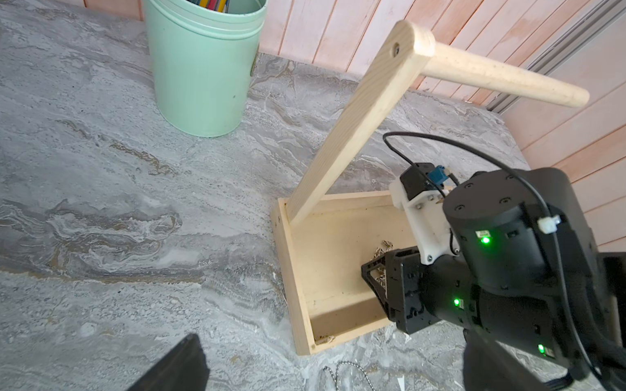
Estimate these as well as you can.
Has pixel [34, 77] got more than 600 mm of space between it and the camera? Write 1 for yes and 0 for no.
0

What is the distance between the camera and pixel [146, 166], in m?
0.313 m

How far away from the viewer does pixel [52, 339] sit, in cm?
23.1 cm

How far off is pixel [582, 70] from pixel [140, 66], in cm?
85.7 cm

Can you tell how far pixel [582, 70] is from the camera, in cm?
56.3 cm

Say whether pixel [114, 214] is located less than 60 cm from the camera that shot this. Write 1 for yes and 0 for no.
1

